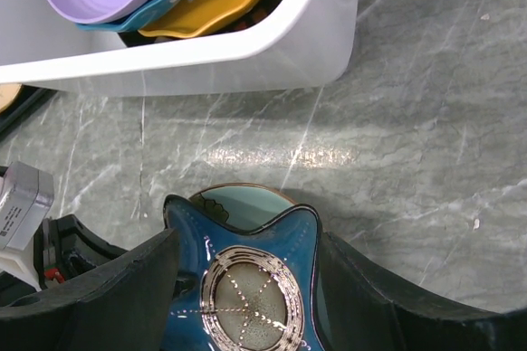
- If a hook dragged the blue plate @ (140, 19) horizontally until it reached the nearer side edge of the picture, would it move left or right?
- left
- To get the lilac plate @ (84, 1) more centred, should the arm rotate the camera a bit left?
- yes
